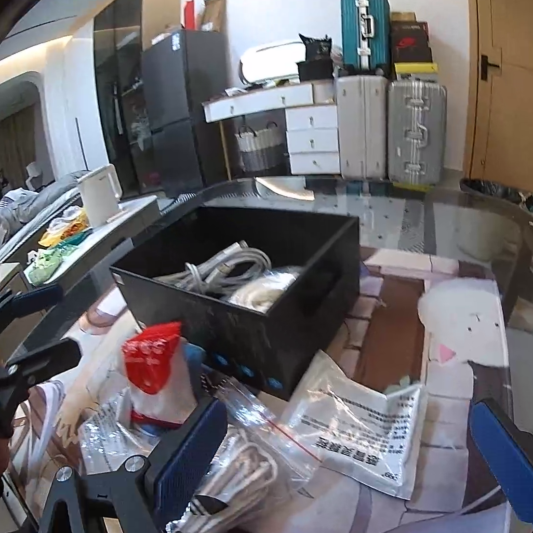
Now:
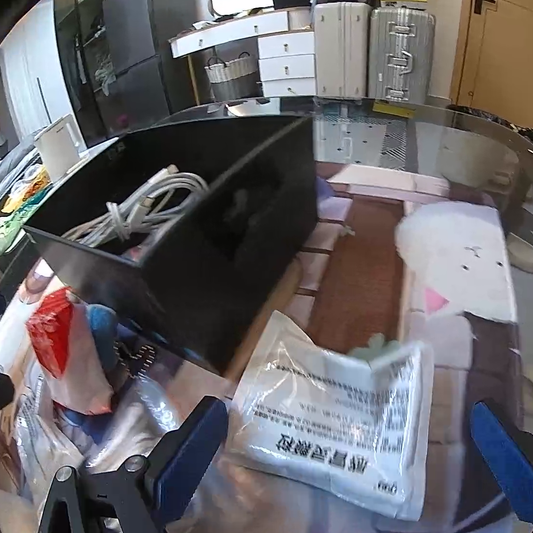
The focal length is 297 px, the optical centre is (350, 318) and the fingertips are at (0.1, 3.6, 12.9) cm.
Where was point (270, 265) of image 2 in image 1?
[329, 326]
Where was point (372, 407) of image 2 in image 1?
[384, 424]
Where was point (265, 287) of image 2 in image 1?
[324, 342]
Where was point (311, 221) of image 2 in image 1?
[354, 295]
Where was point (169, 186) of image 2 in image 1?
[242, 258]
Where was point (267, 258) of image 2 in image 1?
[328, 321]
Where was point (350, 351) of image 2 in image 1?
[386, 387]
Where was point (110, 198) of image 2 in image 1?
[186, 259]
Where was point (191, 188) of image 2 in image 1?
[259, 262]
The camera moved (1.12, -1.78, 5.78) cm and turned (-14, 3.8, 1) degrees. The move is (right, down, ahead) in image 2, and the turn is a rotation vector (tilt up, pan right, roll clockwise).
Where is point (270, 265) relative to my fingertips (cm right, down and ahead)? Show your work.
Match in image 1: (329, 326)
Lens distortion: too large to triangulate
Depth ≈ 14.1 cm
Right of the camera ≈ -4.0 cm
Down from the camera ≈ -2.6 cm
Offset = (right, down, depth) - fingertips = (-4.0, -2.6, 14.1) - (0.1, 3.6, 12.9) = (-4.1, -6.2, 1.2) cm
Between the fingers? no
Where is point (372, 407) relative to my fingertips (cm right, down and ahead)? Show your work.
Match in image 1: (384, 424)
Lens distortion: small
With the camera's turn undone = (384, 424) rotated by (14, -3.8, -1) degrees = (364, 347)
Disparity in y = 347 - 407 = -60 px
Pixels from centre = 347 - 318 = 29 px
Depth = (focal length × move down - pixels from centre × move ahead) / disparity = (297 × (-1.78) - 29 × 5.78) / (-60) = (-528.66 - 167.62) / (-60) = -696.28 / (-60) = 11.6 cm
Right of the camera = (x - centre x) × depth / focal length = (372 - 350) × 11.6 / 297 = 0.9 cm
Down from the camera = (y - centre y) × depth / focal length = (407 - 318) × 11.6 / 297 = 3.5 cm
Offset = (right, down, depth) - fingertips = (0.9, 3.5, 11.6) - (0.1, 3.6, 12.9) = (0.8, -0.1, -1.3) cm
Between the fingers? yes
